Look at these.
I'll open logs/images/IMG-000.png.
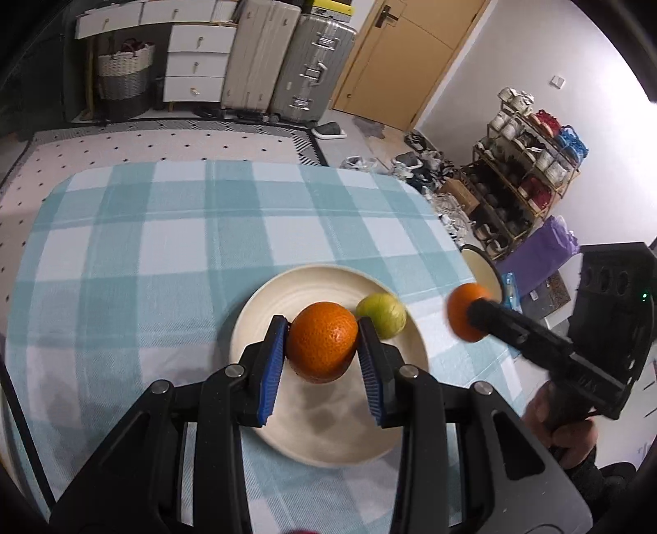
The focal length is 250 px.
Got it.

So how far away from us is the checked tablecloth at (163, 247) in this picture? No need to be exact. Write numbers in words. two hundred seventy-seven millimetres
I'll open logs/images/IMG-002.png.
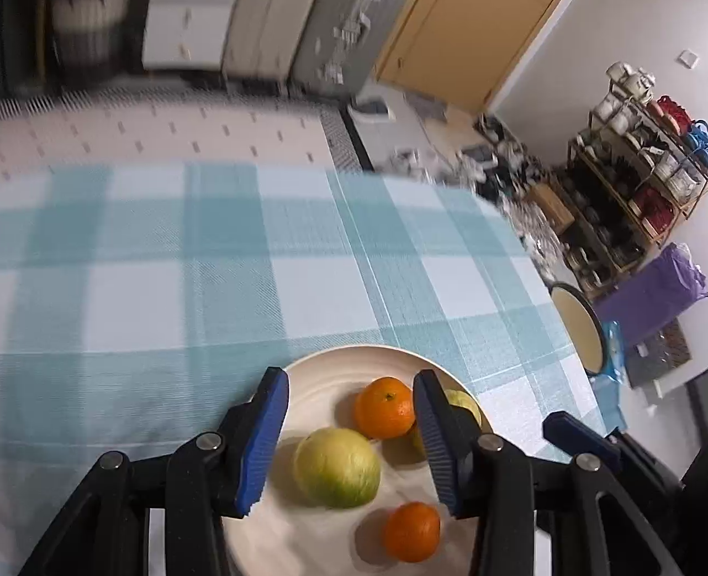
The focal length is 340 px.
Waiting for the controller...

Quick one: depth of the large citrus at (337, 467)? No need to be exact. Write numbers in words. one hundred seventy-six millimetres
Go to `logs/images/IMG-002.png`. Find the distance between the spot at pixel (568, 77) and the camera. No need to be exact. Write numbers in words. one thousand eight hundred thirty-two millimetres
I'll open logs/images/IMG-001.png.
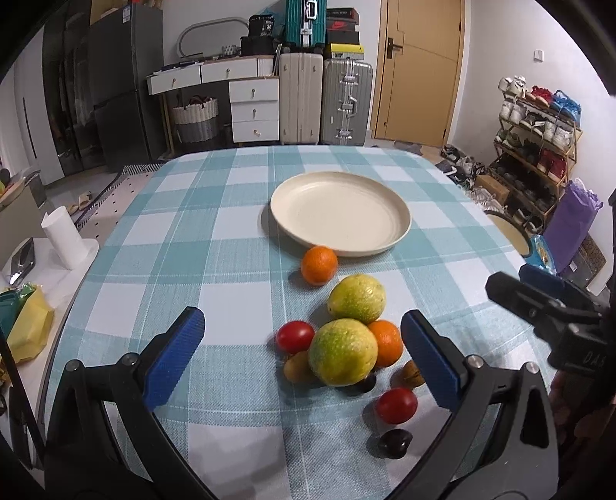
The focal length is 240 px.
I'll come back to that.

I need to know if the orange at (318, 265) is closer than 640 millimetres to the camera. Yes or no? yes
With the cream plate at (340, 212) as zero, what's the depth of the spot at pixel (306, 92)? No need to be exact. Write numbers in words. one thousand two hundred sixty-nine millimetres
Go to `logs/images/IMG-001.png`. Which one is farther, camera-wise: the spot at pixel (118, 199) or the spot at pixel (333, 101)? the spot at pixel (333, 101)
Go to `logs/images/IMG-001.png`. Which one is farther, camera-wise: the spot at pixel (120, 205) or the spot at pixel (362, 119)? the spot at pixel (362, 119)
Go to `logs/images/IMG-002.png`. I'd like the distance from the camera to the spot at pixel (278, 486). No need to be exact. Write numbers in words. two hundred two millimetres
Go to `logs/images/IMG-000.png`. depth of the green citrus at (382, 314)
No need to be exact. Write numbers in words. two hundred seventy-two millimetres
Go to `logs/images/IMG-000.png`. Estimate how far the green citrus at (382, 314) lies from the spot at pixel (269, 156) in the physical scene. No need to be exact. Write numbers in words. one thousand three hundred thirty-nine millimetres
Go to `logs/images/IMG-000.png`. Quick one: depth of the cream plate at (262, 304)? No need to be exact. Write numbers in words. two hundred sixty-five millimetres
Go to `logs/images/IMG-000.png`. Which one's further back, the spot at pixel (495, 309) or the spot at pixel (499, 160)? the spot at pixel (499, 160)
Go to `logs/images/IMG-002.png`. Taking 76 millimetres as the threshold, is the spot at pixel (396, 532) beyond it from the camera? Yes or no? yes
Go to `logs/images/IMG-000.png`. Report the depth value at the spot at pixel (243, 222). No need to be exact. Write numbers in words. three hundred forty-six millimetres
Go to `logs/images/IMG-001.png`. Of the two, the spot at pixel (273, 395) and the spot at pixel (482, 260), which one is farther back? the spot at pixel (482, 260)
